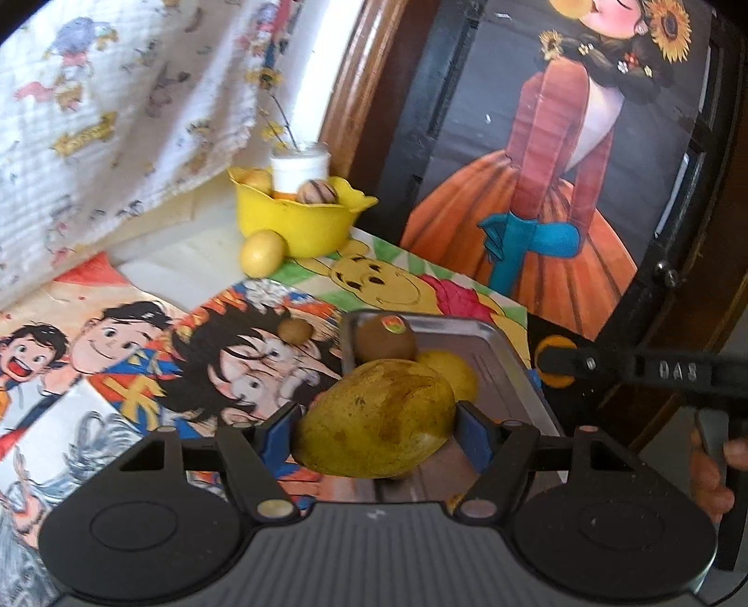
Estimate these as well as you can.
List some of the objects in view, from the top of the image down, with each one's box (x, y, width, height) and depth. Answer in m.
white jar: [271, 143, 60, 57], 0.406 m
yellow bowl: [228, 168, 150, 91], 0.428 m
yellow lemon: [241, 168, 32, 27], 0.437 m
brown striped ball: [297, 179, 41, 26], 0.392 m
yellow lemon: [240, 230, 47, 49], 0.391 m
gray metal tray: [340, 310, 220, 192], 0.346 m
brown kiwi: [355, 313, 63, 50], 0.313 m
small brown nut: [278, 318, 36, 28], 0.320 m
yellow potato: [292, 360, 164, 119], 0.117 m

